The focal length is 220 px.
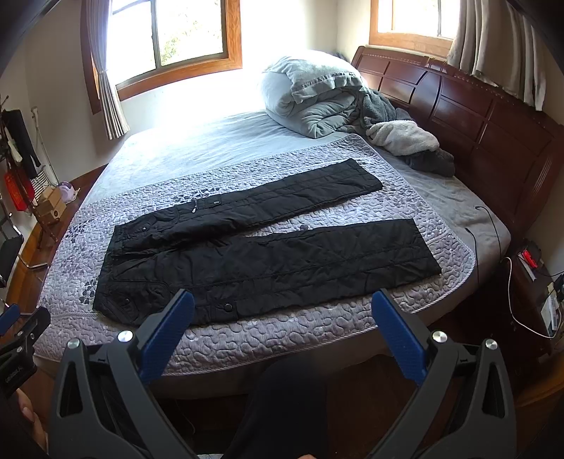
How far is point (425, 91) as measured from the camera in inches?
35.40

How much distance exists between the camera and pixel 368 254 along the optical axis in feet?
1.735

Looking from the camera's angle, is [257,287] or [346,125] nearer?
[257,287]

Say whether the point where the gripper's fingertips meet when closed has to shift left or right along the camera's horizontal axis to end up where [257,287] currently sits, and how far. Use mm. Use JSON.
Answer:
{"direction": "left", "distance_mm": 59}

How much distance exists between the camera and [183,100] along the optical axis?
175.0cm

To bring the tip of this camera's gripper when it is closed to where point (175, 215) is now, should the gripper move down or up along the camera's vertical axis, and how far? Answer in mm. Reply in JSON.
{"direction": "up", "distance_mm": 88}

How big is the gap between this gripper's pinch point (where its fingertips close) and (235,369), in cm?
37.8

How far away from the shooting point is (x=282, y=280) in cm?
50.0

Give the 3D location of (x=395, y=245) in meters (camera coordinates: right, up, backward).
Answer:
(0.317, -0.039, -0.544)

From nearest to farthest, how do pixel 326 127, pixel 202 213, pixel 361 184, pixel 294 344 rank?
pixel 294 344
pixel 202 213
pixel 361 184
pixel 326 127

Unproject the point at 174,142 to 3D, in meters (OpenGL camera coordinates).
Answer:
(-0.693, 0.569, -1.186)

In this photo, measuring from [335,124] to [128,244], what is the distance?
1150 mm

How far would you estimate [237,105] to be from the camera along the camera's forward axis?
1971 millimetres

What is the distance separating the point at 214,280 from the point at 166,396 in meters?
0.398

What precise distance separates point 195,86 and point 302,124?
4.806 ft

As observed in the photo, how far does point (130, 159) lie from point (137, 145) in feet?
0.714

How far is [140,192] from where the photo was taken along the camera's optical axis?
0.811 metres

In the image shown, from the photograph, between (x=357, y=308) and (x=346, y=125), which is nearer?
(x=357, y=308)

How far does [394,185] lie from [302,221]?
1.390ft

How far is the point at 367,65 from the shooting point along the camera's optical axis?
131.5 centimetres

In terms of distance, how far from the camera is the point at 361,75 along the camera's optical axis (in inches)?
55.30

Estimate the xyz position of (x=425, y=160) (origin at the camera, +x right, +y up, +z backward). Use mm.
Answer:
(674, 333, -809)

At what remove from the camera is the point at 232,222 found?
59.3cm

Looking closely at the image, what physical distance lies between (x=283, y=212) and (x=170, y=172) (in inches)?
26.37

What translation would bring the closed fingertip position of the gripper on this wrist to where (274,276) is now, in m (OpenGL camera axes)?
(-0.020, -0.070, -0.377)

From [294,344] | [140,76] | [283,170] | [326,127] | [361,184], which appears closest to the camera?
[294,344]
